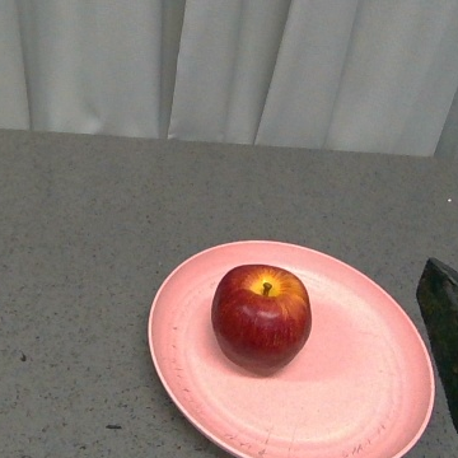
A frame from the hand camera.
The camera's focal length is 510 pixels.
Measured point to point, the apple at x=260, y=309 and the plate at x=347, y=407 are 11 cm apart.
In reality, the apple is 7 cm wide.
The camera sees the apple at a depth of 37 cm.
